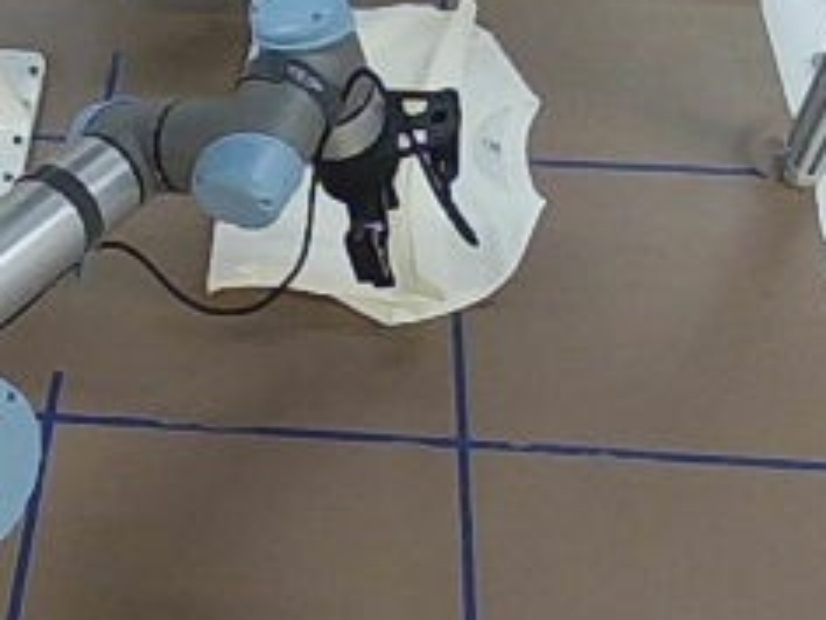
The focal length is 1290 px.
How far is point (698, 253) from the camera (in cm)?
138.2
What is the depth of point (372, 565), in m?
1.16
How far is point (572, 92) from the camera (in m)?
1.52
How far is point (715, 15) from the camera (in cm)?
162.2
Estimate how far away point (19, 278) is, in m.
0.95
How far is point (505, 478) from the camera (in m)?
1.21
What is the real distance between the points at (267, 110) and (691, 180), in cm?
69.1
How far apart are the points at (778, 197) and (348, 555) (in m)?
0.67
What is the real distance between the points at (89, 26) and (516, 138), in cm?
54.4
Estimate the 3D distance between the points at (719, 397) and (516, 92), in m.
0.47
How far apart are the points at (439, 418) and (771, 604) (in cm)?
34.1
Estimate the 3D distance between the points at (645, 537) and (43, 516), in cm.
55.0
